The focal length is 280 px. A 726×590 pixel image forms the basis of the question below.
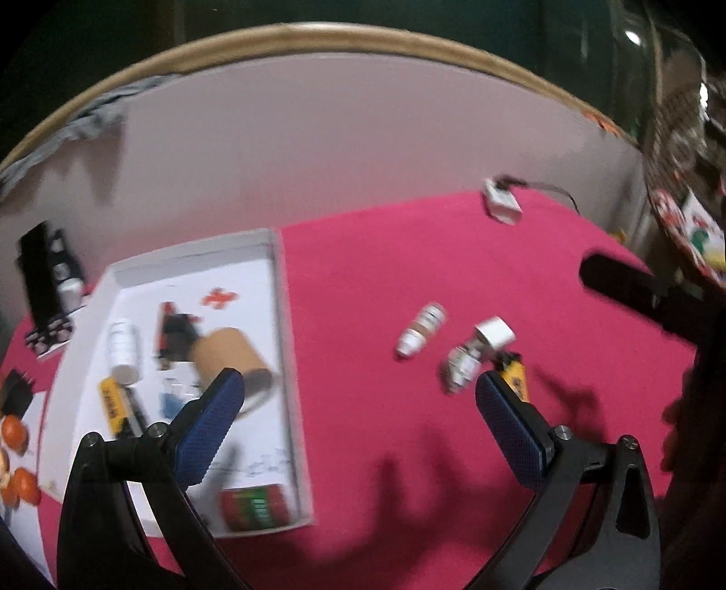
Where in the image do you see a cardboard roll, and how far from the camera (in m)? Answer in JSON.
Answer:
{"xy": [228, 359], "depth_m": 0.170}

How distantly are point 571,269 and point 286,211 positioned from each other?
43.1cm

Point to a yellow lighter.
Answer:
[112, 404]

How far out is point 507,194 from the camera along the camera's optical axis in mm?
434

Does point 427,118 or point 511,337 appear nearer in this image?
point 511,337

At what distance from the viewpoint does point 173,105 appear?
22.4 centimetres

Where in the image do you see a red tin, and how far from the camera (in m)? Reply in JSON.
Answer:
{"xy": [254, 505], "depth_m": 0.117}

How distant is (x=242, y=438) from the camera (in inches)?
6.86

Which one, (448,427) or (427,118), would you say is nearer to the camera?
(448,427)

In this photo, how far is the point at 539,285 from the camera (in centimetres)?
29.6

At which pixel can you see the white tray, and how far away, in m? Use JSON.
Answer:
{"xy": [289, 363], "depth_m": 0.182}

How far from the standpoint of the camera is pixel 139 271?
287 millimetres

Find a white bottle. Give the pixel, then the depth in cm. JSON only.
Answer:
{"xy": [121, 349], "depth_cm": 18.5}

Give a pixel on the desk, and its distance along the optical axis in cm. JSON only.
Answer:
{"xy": [386, 254], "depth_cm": 34.0}

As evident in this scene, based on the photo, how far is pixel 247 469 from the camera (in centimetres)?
15.6

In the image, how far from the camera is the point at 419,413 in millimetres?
193

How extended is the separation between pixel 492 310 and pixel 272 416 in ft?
0.760

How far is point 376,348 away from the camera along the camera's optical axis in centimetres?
23.9

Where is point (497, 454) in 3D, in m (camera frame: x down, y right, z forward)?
(0.116, 0.101, 0.162)

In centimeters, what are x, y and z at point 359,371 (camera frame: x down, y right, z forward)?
(6.1, 0.0, 22.2)

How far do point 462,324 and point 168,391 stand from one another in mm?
281

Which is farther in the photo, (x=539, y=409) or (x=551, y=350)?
(x=551, y=350)

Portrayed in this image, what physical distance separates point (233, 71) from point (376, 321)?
344 mm
